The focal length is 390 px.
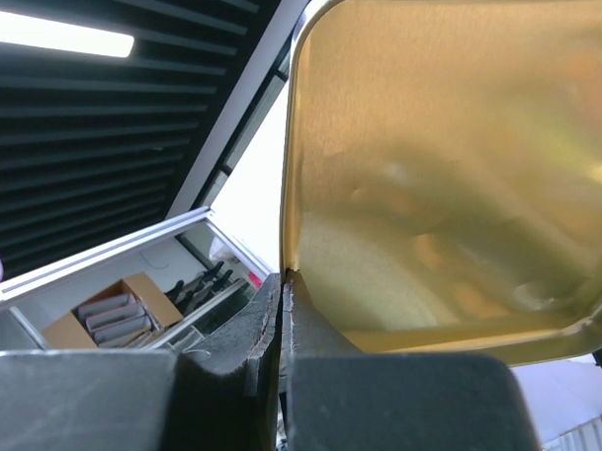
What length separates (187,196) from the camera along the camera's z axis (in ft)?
10.407

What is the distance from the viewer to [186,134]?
2.786 metres

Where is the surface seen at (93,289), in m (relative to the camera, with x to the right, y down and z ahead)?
(-1.321, 0.409, 2.461)

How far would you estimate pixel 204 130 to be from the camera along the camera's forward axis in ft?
9.423

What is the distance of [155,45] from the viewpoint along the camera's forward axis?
197.8cm

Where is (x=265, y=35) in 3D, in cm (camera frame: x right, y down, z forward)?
(-23.1, -124.1, 254.0)

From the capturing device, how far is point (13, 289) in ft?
2.008

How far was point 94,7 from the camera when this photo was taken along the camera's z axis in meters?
1.538

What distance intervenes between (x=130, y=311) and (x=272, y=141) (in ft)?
5.798

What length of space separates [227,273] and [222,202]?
2141 millimetres

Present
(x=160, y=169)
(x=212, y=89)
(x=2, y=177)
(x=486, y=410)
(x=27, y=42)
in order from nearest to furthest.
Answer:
(x=486, y=410)
(x=27, y=42)
(x=2, y=177)
(x=212, y=89)
(x=160, y=169)

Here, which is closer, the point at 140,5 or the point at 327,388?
the point at 327,388

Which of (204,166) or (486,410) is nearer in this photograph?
(486,410)

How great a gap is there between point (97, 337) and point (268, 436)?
2321mm

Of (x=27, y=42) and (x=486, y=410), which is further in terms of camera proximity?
(x=27, y=42)

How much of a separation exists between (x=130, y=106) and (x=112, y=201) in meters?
0.831

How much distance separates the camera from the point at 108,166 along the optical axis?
236.0 centimetres

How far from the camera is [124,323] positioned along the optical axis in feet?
7.083

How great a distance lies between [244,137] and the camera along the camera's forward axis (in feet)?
9.504

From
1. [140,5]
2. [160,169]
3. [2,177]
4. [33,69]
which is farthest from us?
[160,169]

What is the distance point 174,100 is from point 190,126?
354mm

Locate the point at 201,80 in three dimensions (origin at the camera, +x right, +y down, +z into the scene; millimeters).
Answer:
(-629, -916, 2459)

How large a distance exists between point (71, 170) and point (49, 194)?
183mm
